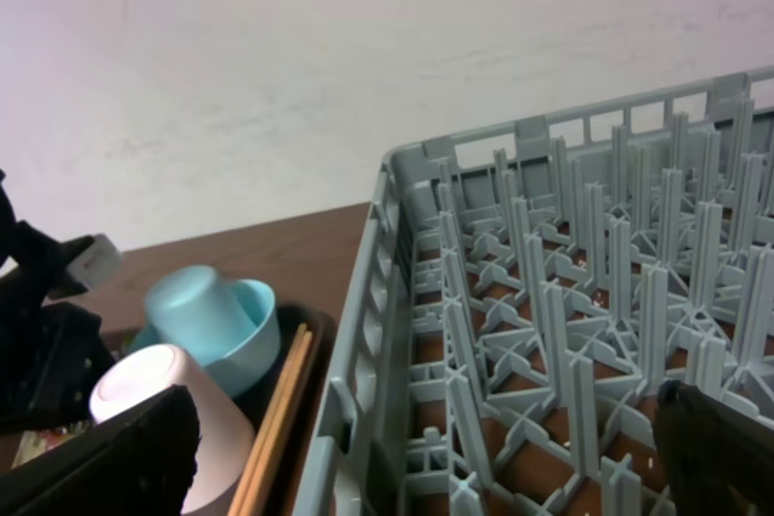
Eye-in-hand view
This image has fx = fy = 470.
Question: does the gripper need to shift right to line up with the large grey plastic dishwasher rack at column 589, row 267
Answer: yep

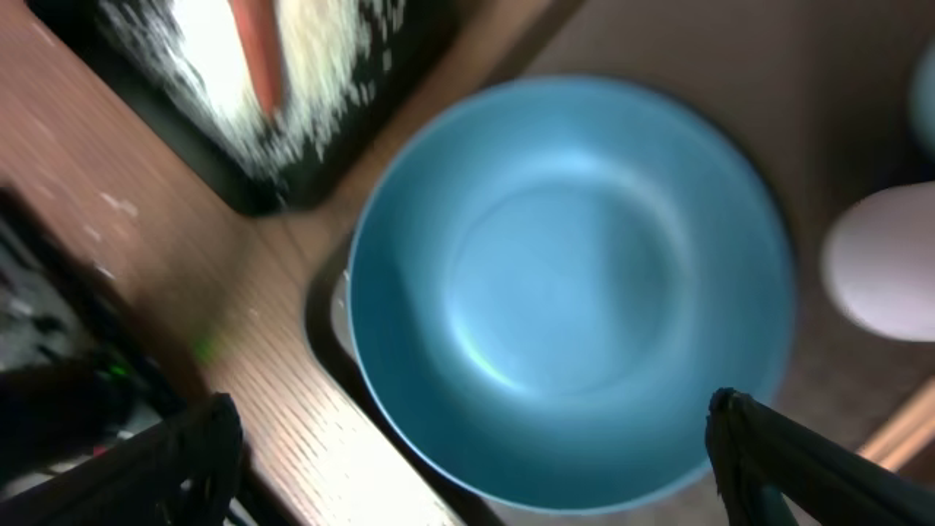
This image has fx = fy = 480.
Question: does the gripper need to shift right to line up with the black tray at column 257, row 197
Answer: nope

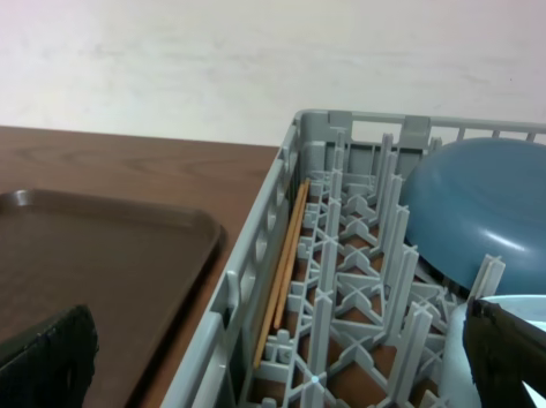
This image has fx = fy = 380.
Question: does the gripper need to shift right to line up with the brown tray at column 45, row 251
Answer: nope

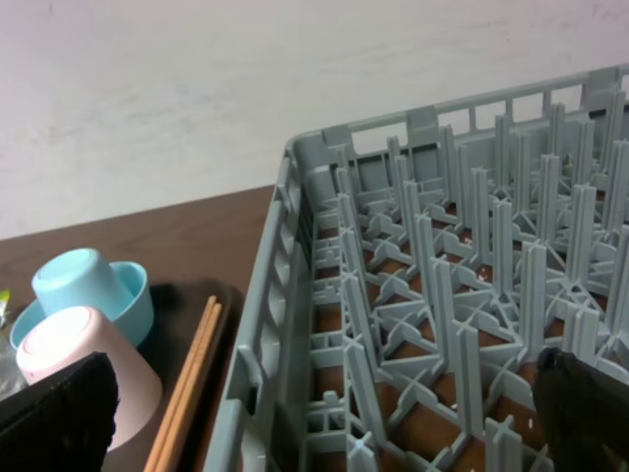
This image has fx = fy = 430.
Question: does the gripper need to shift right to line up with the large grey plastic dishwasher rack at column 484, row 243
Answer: yep

